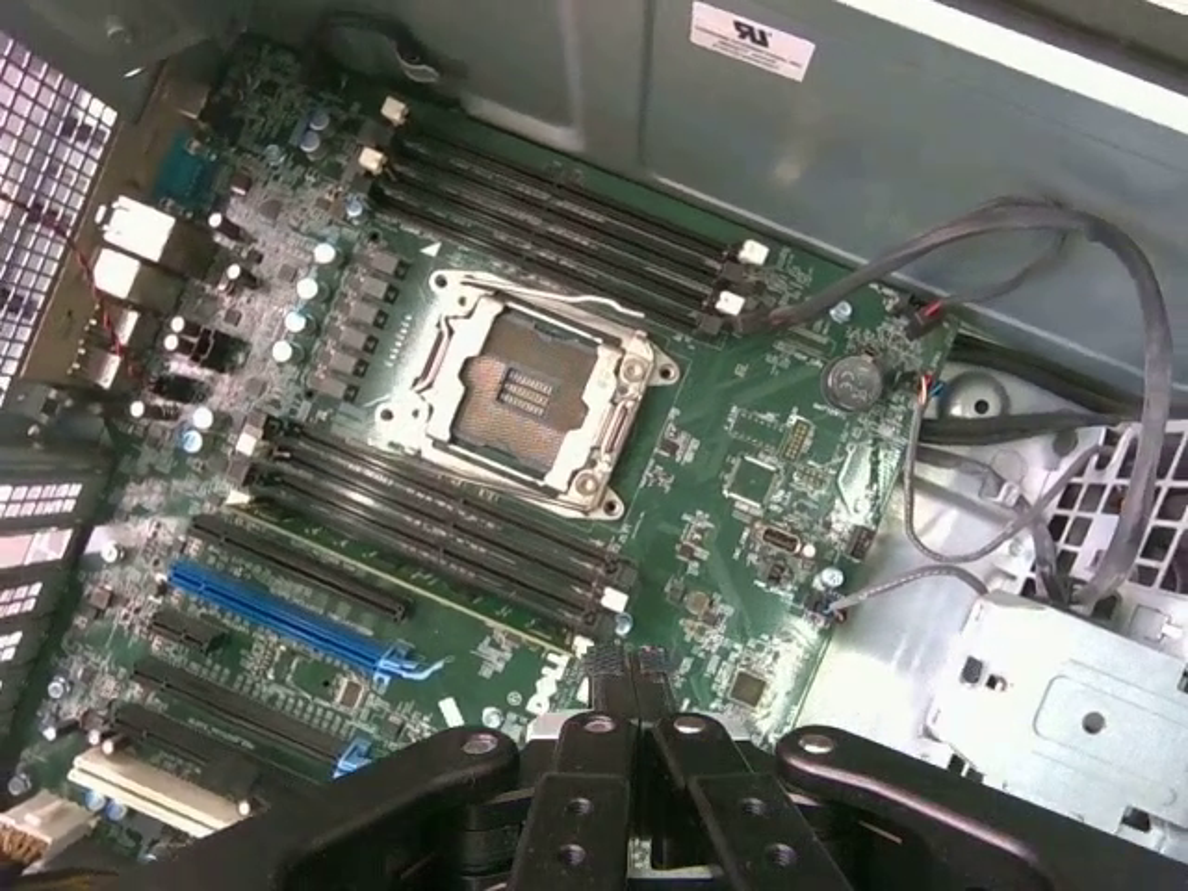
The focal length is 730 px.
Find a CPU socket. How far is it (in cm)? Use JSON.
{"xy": [522, 403], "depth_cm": 28.1}
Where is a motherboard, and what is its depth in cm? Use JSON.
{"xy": [455, 435], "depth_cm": 28.1}
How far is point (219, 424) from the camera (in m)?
0.29
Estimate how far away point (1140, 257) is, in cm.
18.3
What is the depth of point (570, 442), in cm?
27.6
